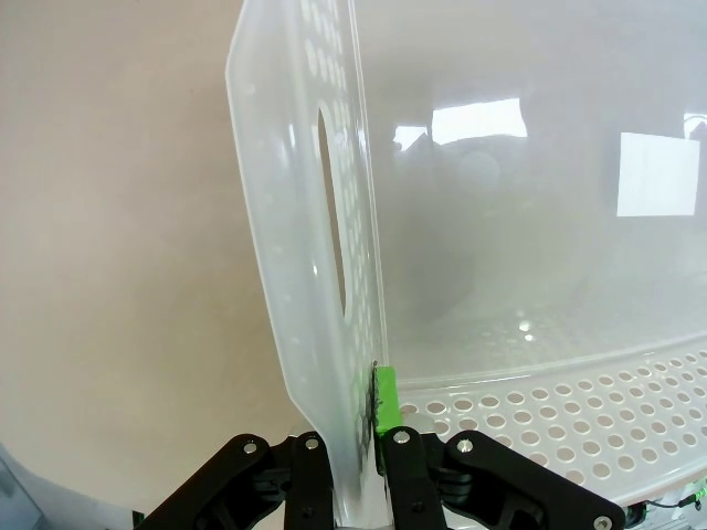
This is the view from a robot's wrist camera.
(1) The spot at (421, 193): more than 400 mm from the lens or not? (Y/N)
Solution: N.
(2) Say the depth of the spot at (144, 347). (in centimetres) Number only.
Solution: 20.5
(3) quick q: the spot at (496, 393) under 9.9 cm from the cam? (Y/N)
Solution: N.
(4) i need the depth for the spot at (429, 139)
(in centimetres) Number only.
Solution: 15.3
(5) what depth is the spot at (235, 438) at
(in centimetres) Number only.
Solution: 10.1
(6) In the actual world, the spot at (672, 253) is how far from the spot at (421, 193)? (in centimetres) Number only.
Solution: 14.4
